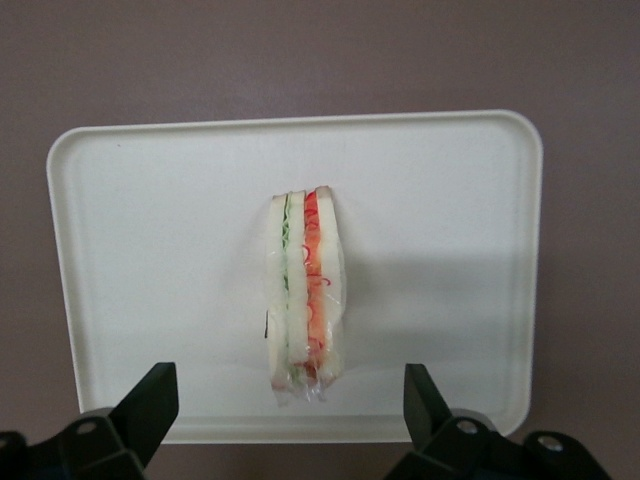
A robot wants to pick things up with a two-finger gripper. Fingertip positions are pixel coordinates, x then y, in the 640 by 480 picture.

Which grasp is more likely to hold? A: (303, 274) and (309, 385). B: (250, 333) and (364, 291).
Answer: B

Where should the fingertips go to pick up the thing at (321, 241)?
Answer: [[248, 319], [366, 300]]

